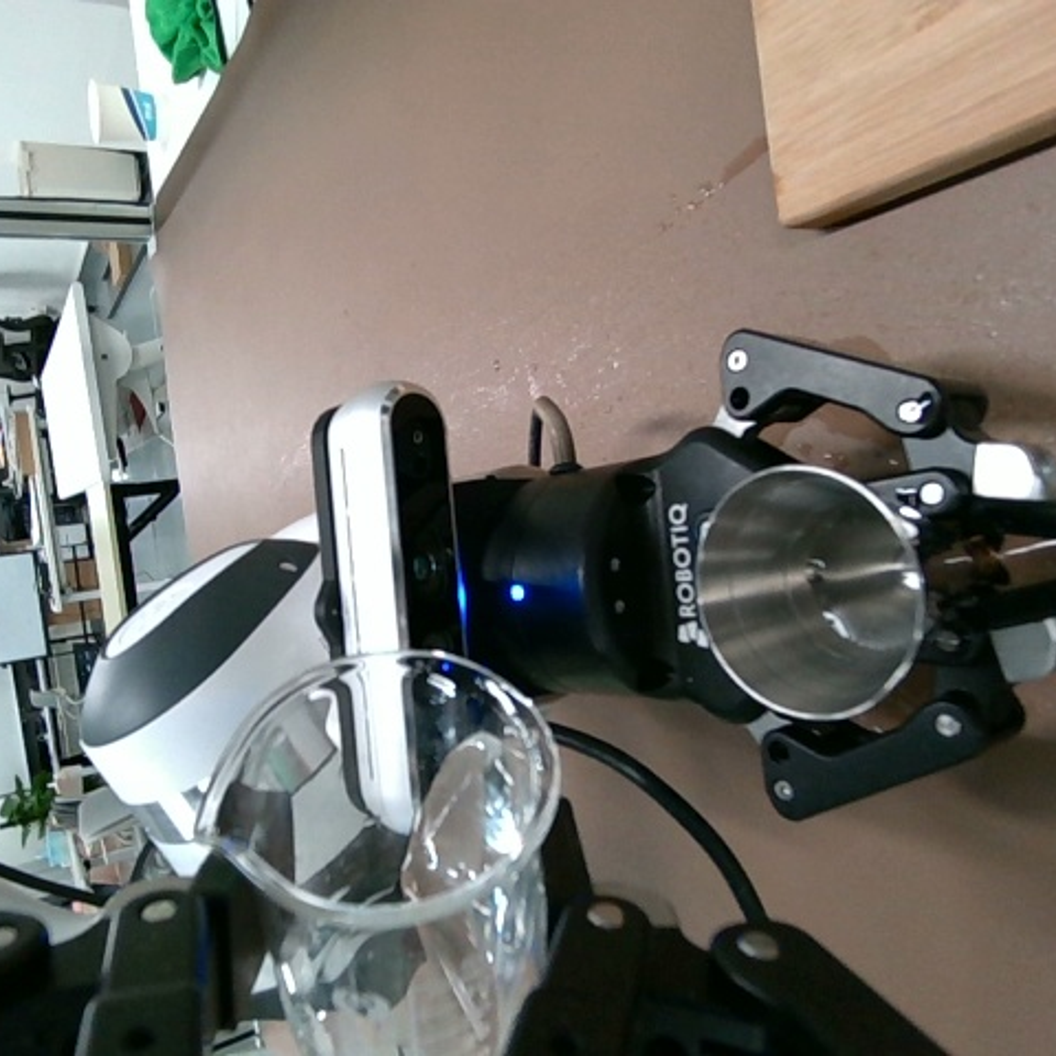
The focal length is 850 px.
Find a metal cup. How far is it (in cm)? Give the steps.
Location: (810, 584)
Endpoints: (812, 467), (812, 718)
Span in pixels = 718 − 467 = 251 px
Physical span ≈ 5.6 cm
Depth = focal length × physical span ÷ span in pixels = 850 × 5.6 ÷ 251 = 19.0 cm
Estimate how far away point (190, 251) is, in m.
1.030
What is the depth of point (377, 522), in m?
0.222
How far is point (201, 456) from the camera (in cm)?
110.1
